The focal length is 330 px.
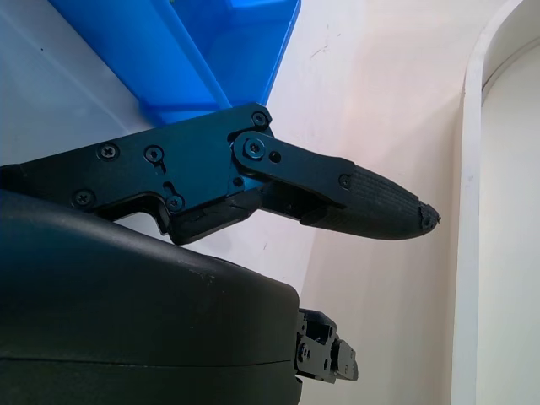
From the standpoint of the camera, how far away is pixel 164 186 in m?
0.080

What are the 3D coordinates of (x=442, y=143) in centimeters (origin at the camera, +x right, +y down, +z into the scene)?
(32.1, -11.6, 64.0)

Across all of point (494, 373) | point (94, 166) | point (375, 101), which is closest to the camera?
point (94, 166)

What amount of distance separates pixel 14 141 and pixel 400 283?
586mm

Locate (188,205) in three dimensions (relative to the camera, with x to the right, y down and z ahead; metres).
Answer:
(-0.021, 0.000, 0.079)

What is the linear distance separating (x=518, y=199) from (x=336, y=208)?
24.82 inches

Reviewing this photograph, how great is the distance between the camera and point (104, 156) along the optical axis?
0.075 metres

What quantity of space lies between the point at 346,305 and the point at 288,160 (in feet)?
1.867

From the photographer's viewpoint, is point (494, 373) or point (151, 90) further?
point (494, 373)

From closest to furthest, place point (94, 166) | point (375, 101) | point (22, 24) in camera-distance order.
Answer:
1. point (94, 166)
2. point (22, 24)
3. point (375, 101)

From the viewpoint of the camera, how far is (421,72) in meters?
0.678

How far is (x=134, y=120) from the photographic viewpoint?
0.216 m

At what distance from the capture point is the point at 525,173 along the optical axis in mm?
585

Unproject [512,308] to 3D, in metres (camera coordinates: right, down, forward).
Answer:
(0.372, 0.166, 0.518)

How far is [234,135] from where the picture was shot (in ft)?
0.292

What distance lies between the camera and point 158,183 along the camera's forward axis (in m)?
0.077

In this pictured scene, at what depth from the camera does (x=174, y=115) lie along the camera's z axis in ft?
0.708

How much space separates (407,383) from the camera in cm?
54.5

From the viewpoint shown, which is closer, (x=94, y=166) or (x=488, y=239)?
(x=94, y=166)

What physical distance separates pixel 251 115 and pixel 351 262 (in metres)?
0.571

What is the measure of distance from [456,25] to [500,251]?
468mm

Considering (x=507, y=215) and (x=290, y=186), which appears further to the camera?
(x=507, y=215)

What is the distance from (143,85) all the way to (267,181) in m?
0.153
